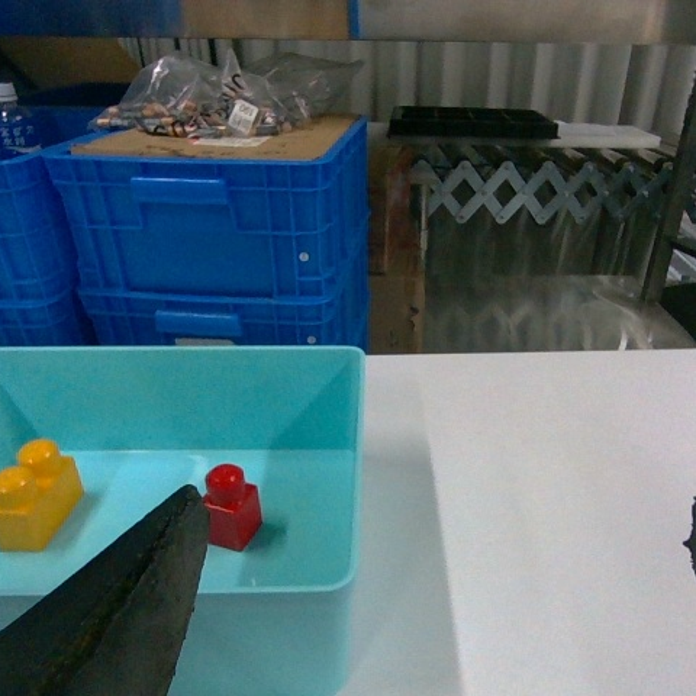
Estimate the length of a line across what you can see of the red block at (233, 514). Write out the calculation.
Real span ~ 6.0 cm
Edge pixels: (226, 465), (239, 549)
Span in pixels = sqrt((239 - 226)**2 + (549 - 465)**2) = 85 px
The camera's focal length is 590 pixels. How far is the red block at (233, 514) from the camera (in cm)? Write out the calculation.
Distance = focal length * real span / span in pixels = 590 * 6.0 / 85 = 41.6 cm
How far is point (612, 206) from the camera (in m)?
1.56
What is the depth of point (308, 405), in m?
0.49
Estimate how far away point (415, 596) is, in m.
0.39
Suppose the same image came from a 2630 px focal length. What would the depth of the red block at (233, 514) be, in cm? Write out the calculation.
Distance = focal length * real span / span in pixels = 2630 * 6.0 / 85 = 185.6 cm
